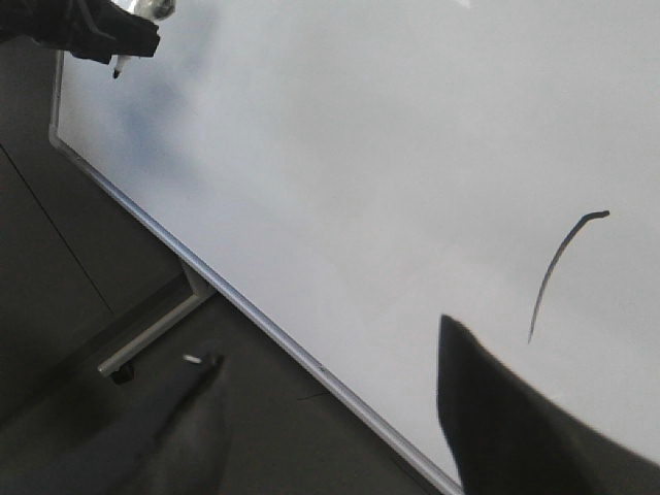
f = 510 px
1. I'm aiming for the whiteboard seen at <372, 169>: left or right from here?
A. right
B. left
A
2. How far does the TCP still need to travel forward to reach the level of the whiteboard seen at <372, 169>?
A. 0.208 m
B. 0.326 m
B
